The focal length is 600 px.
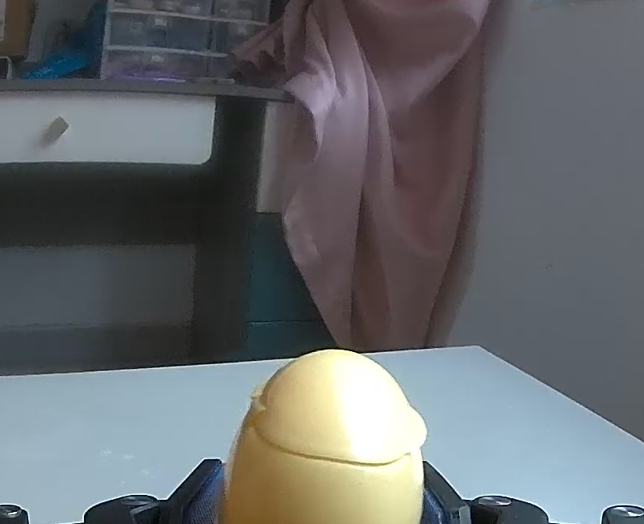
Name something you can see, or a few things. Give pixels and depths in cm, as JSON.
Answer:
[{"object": "rounded yellow cap", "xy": [328, 473], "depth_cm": 10.4}, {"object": "white drawer", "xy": [61, 134], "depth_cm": 104.9}, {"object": "pink curtain", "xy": [412, 94], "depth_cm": 120.1}, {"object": "light grey table", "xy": [574, 441], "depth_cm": 41.3}]

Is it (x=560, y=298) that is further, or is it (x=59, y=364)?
(x=59, y=364)

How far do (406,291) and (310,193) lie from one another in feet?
0.93

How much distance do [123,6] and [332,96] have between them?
0.55m

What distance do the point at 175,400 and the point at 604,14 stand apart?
930 millimetres

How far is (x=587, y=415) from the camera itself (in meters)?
0.46

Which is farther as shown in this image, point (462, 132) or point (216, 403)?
point (462, 132)

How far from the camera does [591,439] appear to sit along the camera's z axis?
1.374 feet

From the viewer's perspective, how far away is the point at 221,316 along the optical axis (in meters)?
1.44

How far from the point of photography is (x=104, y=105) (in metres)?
1.06

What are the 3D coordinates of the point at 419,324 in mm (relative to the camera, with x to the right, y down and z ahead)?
(207, 133, 1298)

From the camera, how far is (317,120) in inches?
45.01

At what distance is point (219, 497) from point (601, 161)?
0.97m

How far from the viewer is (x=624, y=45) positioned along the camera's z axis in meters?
0.88

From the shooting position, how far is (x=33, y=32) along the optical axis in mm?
1353

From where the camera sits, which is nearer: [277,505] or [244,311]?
[277,505]

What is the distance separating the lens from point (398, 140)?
1.23 metres

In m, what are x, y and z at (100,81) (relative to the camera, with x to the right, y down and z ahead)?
(-0.405, -0.340, 1.049)
